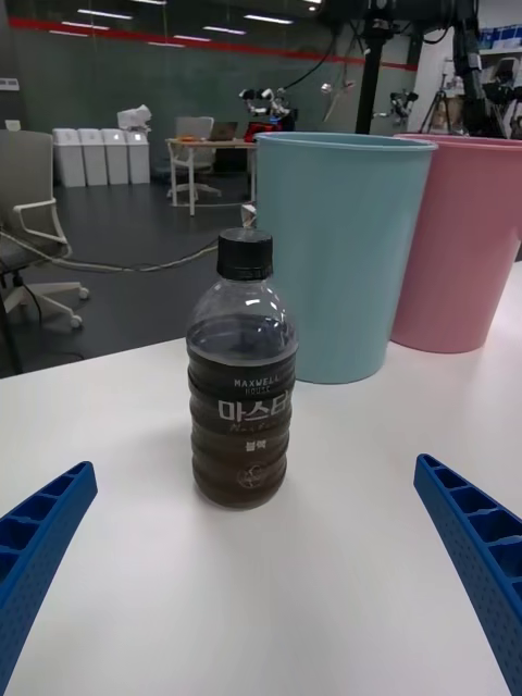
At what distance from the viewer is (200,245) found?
361.4 cm

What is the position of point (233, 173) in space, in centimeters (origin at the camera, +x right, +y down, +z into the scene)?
(-36.6, -252.3, 608.2)

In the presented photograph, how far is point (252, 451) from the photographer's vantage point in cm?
26.5

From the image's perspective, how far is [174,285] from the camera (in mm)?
2831

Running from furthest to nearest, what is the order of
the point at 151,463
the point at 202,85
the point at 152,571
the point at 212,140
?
the point at 202,85, the point at 212,140, the point at 151,463, the point at 152,571

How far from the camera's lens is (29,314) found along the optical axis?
2.381m

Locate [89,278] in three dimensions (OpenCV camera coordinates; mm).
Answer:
(-1153, -485, 2903)

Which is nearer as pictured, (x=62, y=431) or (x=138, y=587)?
(x=138, y=587)

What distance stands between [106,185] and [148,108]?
1.192m

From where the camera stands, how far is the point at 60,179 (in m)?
5.563

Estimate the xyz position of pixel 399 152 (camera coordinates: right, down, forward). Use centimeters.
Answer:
(10.8, -15.1, 32.5)

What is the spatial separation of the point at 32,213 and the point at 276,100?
422.7 cm

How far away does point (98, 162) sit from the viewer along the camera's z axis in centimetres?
559.2

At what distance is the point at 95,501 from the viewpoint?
29.3cm

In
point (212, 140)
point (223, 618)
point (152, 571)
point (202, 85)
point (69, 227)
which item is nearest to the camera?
point (223, 618)

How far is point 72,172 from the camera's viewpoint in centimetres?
551.0

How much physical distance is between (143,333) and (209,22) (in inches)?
218.79

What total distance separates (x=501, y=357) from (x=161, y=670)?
1.526ft

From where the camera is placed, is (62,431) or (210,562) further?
(62,431)

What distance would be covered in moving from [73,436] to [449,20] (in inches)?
37.50

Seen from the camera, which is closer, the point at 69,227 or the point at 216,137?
the point at 69,227

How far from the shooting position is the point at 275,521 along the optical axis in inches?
11.08

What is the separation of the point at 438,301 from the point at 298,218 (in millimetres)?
206
